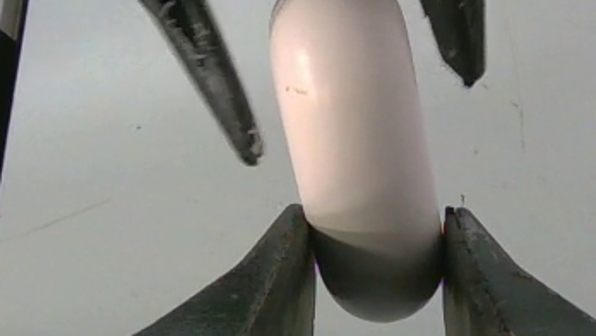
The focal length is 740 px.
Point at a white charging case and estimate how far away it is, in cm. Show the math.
Location: (355, 138)
Edge pixels: (290, 155), (424, 131)
Apparent span = √((424 − 290)² + (155 − 131)²) = 136 px
True span ≈ 2.3 cm
Distance from the camera = focal length × true span ÷ apparent span = 740 × 2.3 ÷ 136 = 12.5 cm
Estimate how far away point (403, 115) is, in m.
0.123
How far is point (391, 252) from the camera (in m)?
0.126
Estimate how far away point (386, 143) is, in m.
0.121
